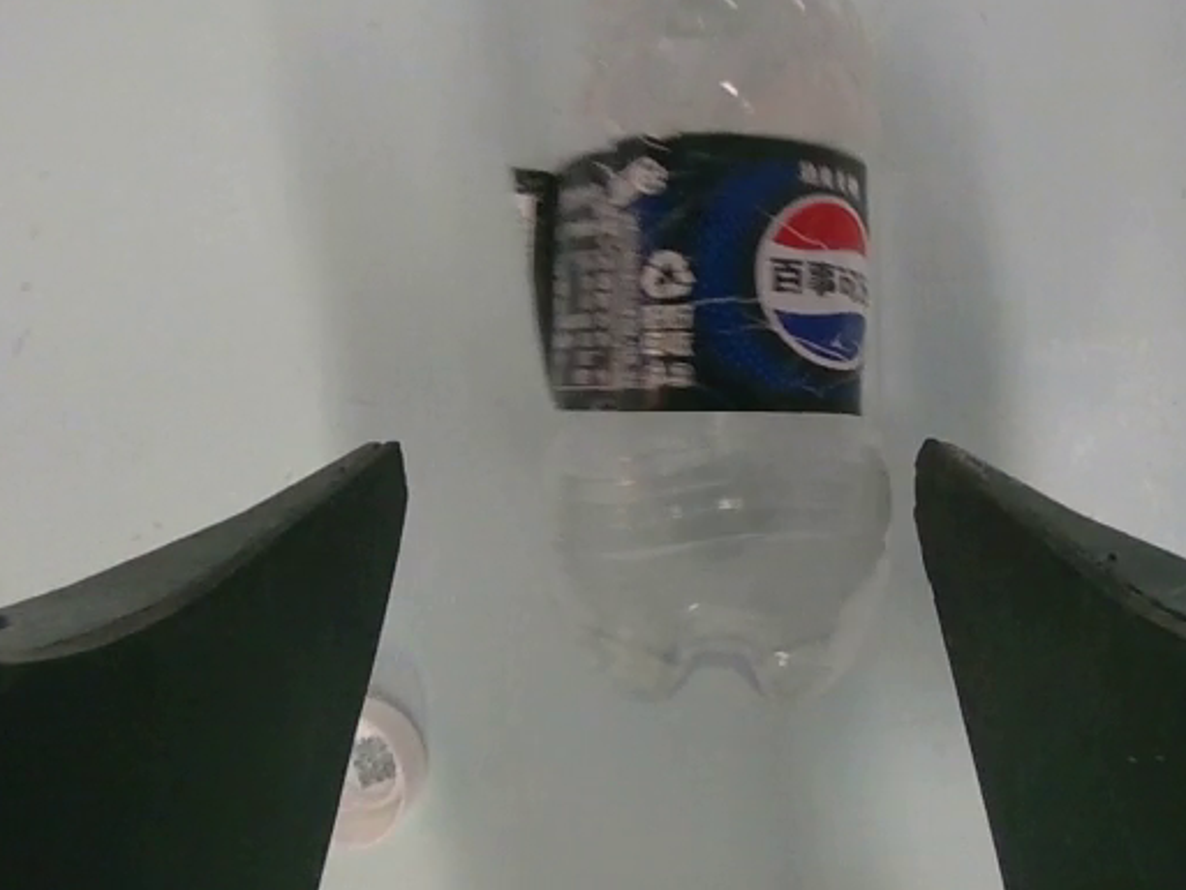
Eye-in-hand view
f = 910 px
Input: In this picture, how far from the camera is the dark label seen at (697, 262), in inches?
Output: 5.2 in
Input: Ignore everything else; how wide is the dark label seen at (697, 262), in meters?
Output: 0.056 m
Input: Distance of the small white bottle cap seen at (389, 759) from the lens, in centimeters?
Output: 21.0 cm
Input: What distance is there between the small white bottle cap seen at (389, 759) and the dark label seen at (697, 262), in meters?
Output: 0.149 m
